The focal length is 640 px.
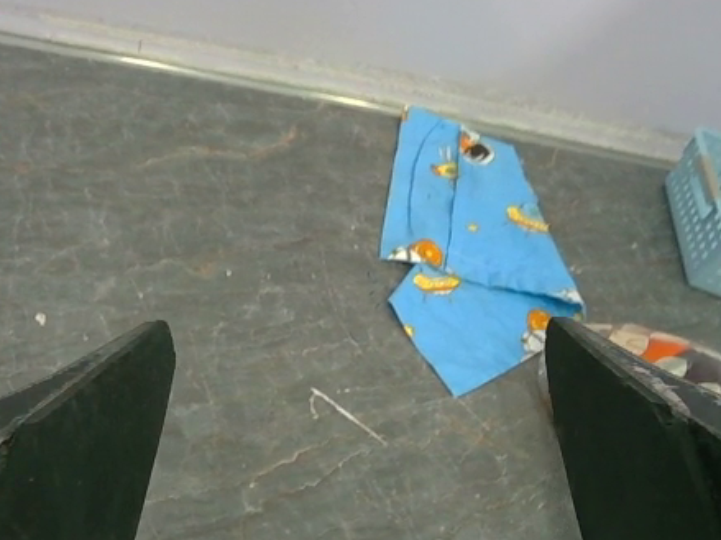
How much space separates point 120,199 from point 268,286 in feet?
0.492

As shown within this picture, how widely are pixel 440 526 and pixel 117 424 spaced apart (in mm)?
374

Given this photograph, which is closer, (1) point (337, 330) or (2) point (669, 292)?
(1) point (337, 330)

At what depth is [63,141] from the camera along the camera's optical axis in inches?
22.60

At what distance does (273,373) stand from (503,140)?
44.9 cm

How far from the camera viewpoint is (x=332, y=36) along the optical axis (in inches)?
28.36

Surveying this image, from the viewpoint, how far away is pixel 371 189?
65.1 centimetres

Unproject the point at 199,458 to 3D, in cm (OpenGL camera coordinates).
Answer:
(-10.6, -12.4, -42.7)

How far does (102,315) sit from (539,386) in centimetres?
35.7

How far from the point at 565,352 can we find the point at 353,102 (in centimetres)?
64.3

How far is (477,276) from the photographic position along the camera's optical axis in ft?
1.982

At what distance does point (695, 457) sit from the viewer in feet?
0.270

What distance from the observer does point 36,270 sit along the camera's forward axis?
1.583 feet

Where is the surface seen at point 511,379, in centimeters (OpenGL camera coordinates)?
(12.8, -9.3, -54.4)

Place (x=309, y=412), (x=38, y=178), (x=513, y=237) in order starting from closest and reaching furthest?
(x=309, y=412)
(x=38, y=178)
(x=513, y=237)

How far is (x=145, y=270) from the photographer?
0.510 meters

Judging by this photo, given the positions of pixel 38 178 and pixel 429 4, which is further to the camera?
pixel 429 4

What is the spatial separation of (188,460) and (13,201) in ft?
0.865

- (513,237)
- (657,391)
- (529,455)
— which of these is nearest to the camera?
(657,391)

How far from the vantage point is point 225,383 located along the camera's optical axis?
46.8 centimetres

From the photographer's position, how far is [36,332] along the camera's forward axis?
0.451 meters

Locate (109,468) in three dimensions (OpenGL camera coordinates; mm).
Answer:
(-44, -35, -112)
